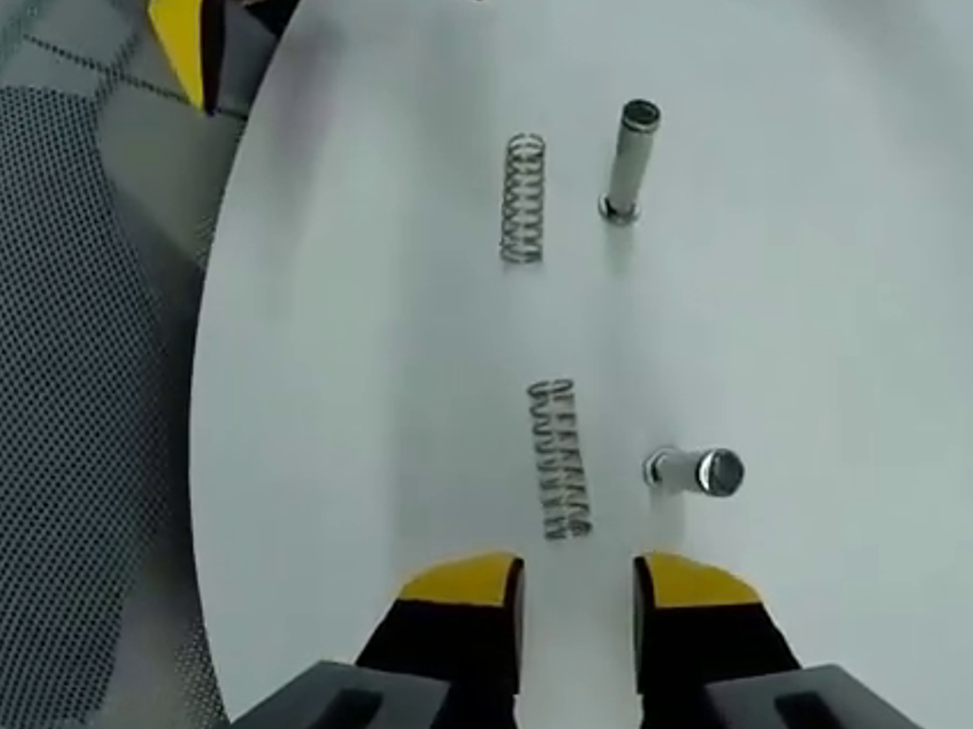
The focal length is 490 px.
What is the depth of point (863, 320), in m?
0.175
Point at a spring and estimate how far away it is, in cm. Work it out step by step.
Location: (550, 396)
Edges: (548, 380), (569, 534)
Apparent size = sqrt((569 - 548)**2 + (534 - 380)**2) = 155 px
Actual size ~ 5.3 cm
Depth = focal length * actual size / apparent size = 490 * 5.3 / 155 = 16.8 cm
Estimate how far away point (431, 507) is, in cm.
15.6
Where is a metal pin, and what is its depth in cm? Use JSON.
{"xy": [642, 116], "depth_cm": 12.9}
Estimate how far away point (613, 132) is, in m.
0.195
